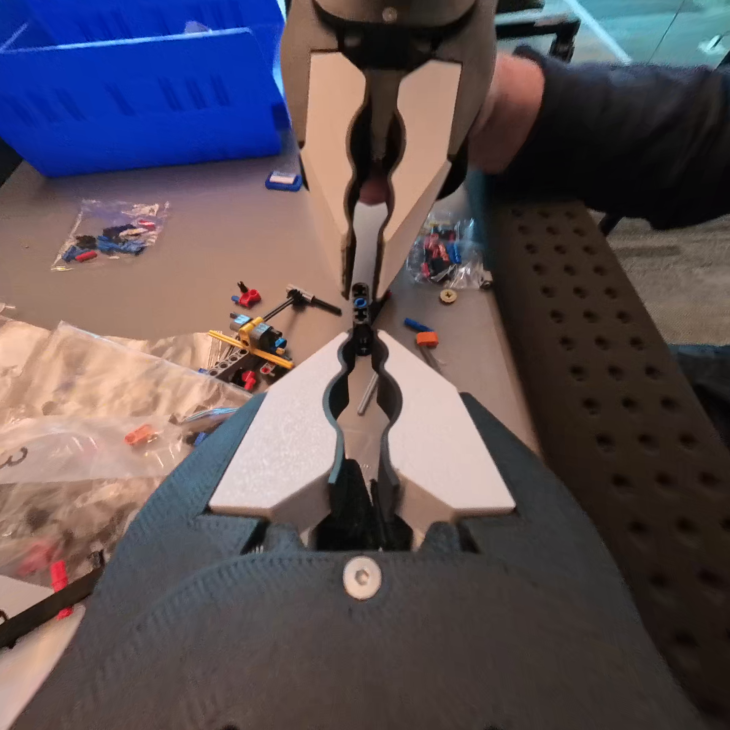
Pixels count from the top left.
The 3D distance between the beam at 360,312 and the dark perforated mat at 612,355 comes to 7 in.
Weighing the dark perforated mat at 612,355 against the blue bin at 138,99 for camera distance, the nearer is the dark perforated mat.
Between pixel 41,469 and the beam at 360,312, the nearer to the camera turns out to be the beam at 360,312.
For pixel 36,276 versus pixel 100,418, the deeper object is pixel 36,276.
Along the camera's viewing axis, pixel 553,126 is 9 in out.
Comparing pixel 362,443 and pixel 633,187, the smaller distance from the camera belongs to pixel 362,443.
